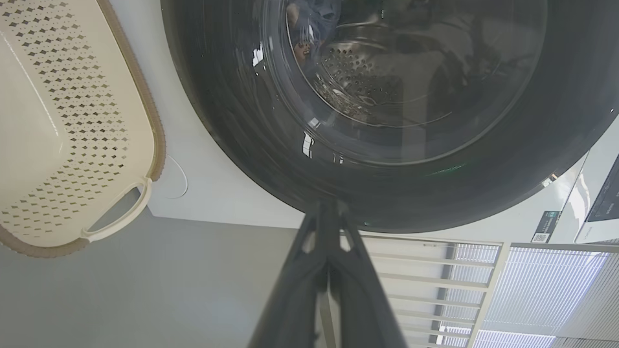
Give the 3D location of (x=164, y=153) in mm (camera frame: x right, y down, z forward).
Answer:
(-195, -28, 441)

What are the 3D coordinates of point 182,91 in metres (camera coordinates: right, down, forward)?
(-0.160, -0.105, 0.407)

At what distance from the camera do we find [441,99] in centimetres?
34.3

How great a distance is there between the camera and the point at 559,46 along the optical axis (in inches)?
10.47

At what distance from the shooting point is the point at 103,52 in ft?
1.230

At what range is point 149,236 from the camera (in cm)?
60.8

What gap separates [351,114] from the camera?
0.380 meters

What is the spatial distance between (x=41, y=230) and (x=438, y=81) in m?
0.448

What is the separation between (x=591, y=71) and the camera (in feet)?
0.835

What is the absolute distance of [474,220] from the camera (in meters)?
0.378

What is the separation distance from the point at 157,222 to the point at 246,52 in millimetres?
428

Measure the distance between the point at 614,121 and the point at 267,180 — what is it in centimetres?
39.9

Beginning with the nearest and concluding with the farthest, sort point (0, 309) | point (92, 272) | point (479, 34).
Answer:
point (479, 34) → point (0, 309) → point (92, 272)

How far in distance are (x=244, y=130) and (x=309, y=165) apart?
88mm

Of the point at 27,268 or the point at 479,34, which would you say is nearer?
the point at 479,34

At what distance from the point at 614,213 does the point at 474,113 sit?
256mm

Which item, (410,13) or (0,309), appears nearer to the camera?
(410,13)

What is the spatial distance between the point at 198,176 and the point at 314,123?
8.52 inches

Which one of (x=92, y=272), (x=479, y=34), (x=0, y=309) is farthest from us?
(x=92, y=272)

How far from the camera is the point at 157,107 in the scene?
0.431 m

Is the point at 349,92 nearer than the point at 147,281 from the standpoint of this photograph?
Yes

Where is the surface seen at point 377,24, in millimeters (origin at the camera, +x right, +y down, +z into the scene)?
(72, -159, 320)

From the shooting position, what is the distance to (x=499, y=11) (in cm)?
27.8
